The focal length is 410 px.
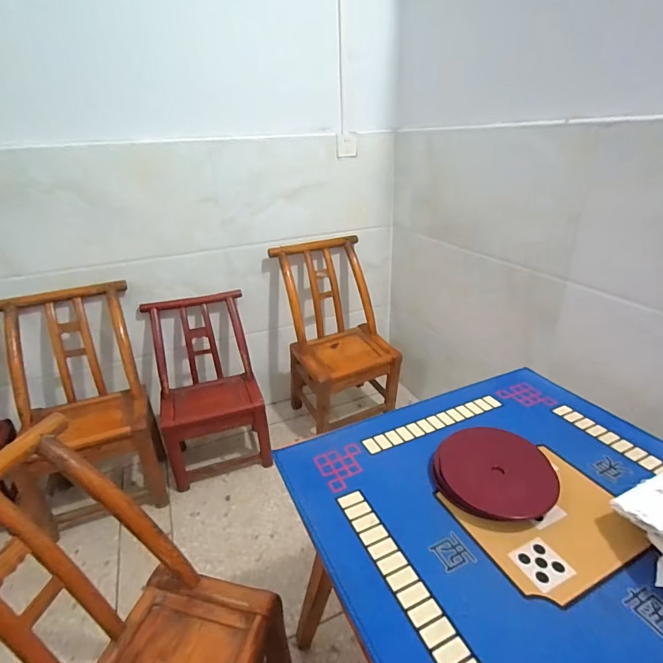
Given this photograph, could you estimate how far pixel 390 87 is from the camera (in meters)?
1.669

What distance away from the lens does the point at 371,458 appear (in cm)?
78.3

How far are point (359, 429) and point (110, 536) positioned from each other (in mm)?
1053

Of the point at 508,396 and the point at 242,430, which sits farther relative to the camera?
the point at 242,430

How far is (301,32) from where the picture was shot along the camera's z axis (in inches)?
58.19

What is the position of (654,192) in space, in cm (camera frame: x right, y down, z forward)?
(73.5, -31.6, 93.4)

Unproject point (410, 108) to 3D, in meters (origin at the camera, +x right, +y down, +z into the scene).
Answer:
(0.330, -0.933, 1.717)

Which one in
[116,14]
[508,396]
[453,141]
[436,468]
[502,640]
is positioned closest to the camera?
[502,640]

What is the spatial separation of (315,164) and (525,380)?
1.164 m

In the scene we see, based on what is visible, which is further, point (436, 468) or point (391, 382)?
point (391, 382)

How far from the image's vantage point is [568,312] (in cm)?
116.8

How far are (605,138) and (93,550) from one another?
1890 mm

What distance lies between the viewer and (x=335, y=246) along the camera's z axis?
182.7 centimetres

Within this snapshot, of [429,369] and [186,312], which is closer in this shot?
[186,312]

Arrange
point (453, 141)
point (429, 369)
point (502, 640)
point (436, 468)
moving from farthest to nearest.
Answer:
1. point (429, 369)
2. point (453, 141)
3. point (436, 468)
4. point (502, 640)

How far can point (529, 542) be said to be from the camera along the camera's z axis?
1.999 feet

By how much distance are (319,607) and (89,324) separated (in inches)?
47.81

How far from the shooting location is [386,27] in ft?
5.191

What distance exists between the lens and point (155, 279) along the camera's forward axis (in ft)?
5.226

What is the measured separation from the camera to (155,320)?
63.28 inches

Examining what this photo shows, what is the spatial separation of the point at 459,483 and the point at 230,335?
1301 millimetres

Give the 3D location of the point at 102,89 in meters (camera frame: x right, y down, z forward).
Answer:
(-0.672, -0.711, 1.206)

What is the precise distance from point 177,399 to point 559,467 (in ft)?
4.496
